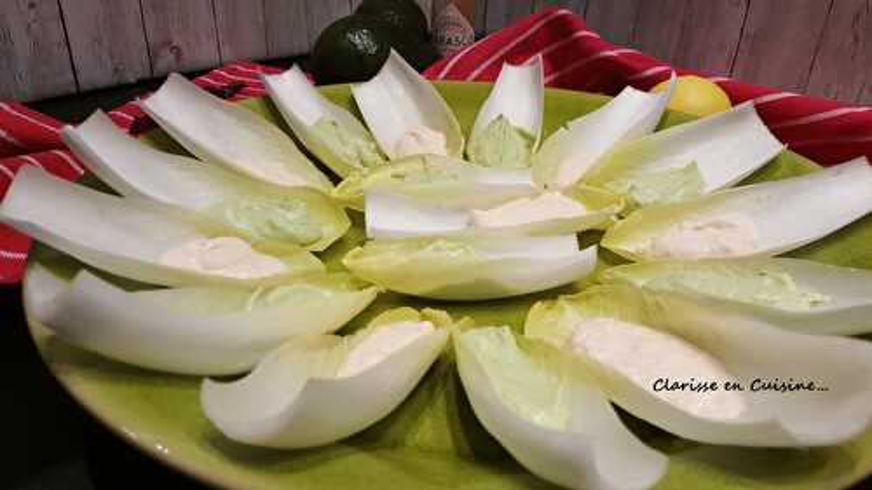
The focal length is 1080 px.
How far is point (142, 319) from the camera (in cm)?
39.5
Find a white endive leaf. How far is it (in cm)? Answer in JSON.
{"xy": [189, 319], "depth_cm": 40.4}
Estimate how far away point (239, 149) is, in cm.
55.9
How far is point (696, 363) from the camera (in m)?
0.424
